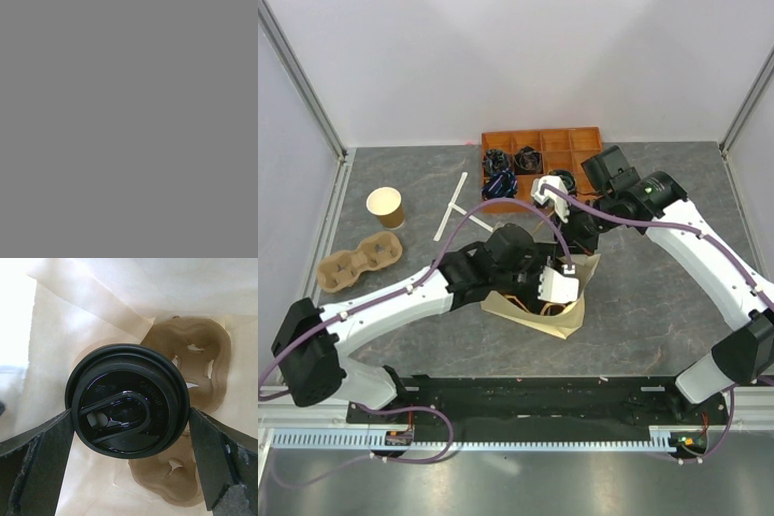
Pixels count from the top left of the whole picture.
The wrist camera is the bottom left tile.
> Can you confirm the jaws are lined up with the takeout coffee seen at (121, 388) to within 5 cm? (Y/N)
Y
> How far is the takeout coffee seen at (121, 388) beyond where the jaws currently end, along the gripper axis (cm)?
approx. 0.8 cm
